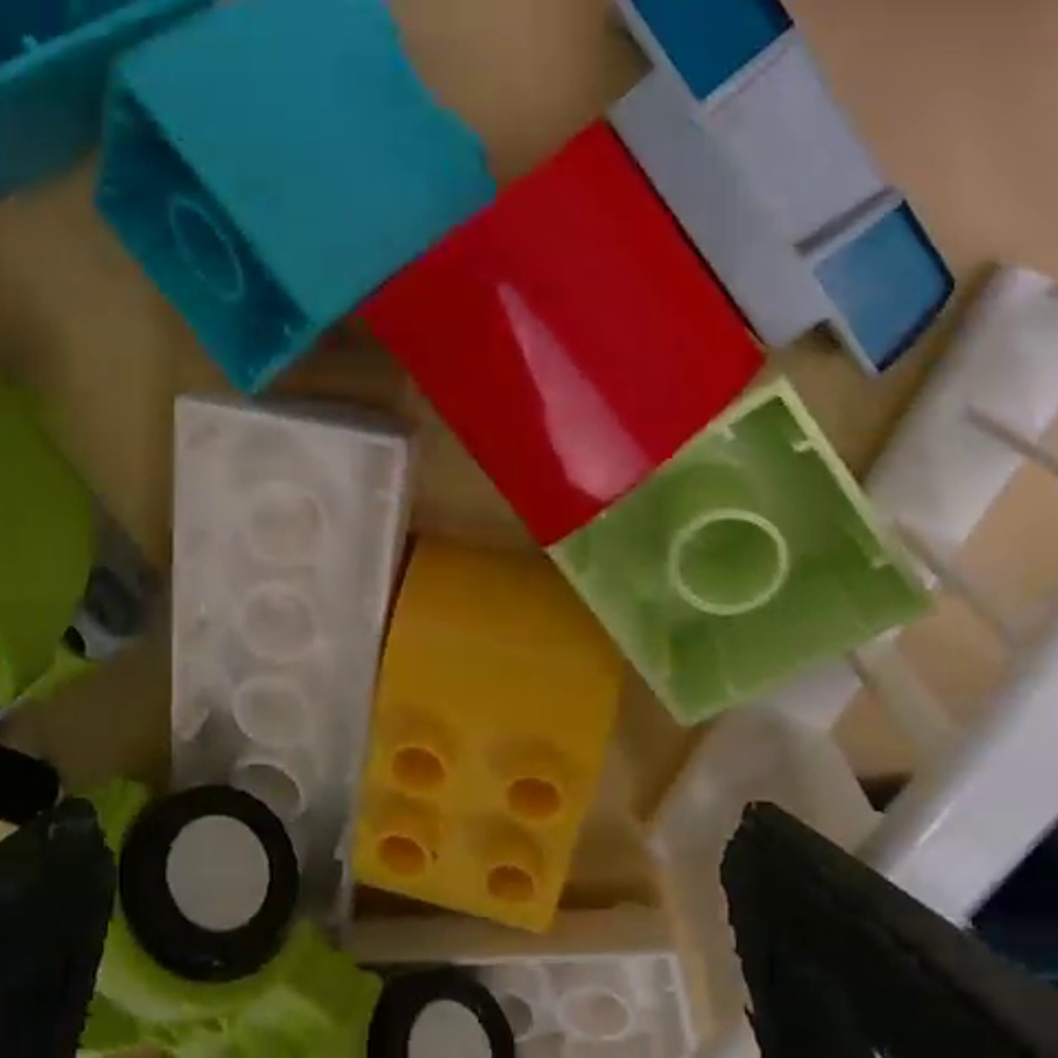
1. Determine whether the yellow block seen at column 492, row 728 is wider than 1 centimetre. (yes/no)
yes
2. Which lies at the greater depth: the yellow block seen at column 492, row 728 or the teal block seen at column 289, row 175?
I'd go with the yellow block.
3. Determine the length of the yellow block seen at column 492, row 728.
Best guess, 5.6 centimetres.
